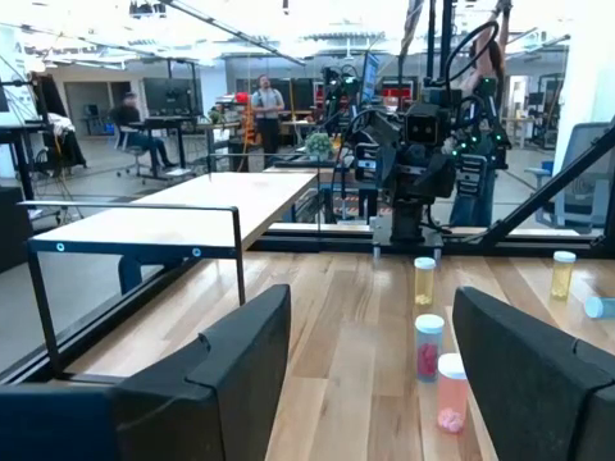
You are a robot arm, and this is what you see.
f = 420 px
Q: Can you tell me the distance from the gripper's fingers to the small pink bottle seen at (451, 392)?
A: about 262 millimeters
